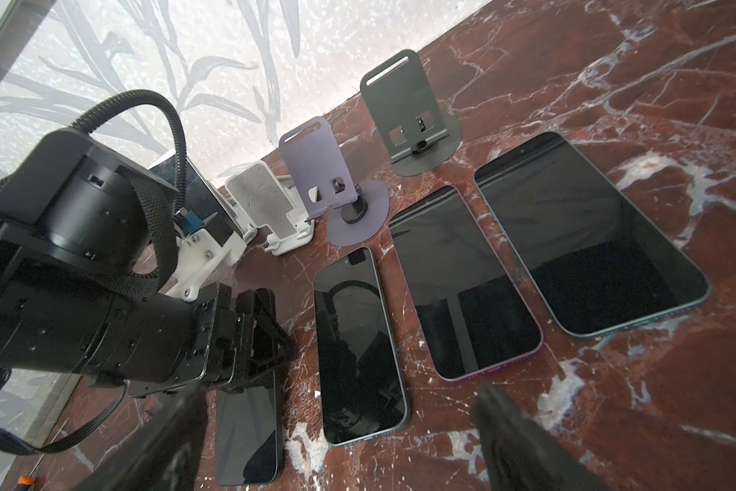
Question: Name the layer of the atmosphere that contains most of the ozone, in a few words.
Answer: The stratosphere

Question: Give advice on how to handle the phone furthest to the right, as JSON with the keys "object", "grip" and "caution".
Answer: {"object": "rightmost phone", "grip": "hold it gently by its side edges", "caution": "avoid pressing on the screen or dragging it across the hard surface"}

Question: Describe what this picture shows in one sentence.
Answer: Several dark-screened phones lie on a reddish-brown marbled surface in front of a row of small stands, with a black robot arm reaching in from the left.

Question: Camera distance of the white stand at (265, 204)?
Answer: 0.361 m

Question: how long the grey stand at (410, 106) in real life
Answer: 0.112 m

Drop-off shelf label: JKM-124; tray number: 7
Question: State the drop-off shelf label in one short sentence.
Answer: The drop-off shelf label is JKM-124.

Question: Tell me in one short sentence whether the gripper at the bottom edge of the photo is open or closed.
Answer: The gripper is open, with its two fingers spread apart.

